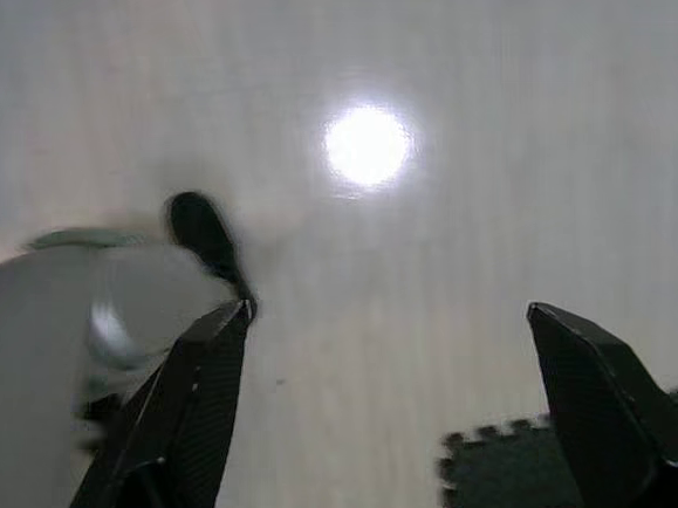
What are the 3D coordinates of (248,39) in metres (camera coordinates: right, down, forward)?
(-0.108, -0.257, 0.571)

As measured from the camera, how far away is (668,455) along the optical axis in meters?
0.063

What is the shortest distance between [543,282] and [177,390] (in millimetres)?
646

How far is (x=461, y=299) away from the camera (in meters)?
0.640

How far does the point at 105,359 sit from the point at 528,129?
1.854 ft

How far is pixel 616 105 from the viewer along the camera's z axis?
2.053ft

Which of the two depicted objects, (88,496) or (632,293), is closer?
(88,496)

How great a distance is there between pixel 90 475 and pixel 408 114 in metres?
0.585

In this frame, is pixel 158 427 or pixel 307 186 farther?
pixel 307 186

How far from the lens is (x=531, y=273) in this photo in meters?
0.641

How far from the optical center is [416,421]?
659mm

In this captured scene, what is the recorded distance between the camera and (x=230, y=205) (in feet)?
1.967

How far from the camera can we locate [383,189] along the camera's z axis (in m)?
0.611

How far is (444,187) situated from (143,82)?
39.0 centimetres

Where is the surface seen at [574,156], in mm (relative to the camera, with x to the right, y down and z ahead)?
(314, -130, 623)

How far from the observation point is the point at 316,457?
65.8 centimetres

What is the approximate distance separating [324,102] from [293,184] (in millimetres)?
109

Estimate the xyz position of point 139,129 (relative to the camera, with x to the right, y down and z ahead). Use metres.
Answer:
(-0.239, -0.150, 0.576)

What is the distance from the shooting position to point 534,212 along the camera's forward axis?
63.0cm

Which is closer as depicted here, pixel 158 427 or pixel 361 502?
pixel 158 427

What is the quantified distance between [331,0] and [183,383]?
59.3 centimetres
